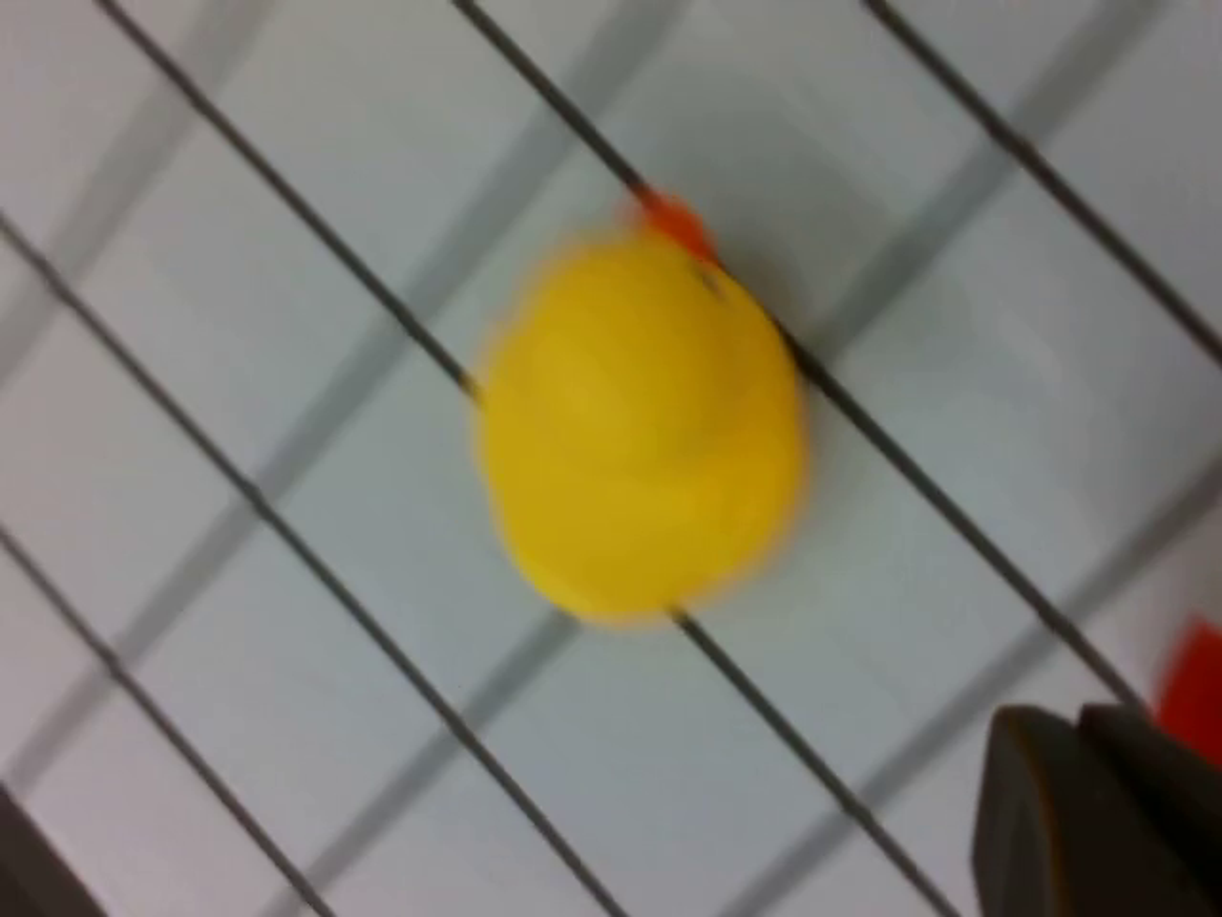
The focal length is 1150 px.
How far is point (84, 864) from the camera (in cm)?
21.4
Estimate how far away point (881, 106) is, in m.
0.166
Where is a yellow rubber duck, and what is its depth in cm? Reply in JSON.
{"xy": [640, 426], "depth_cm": 14.0}
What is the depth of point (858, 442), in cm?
17.0
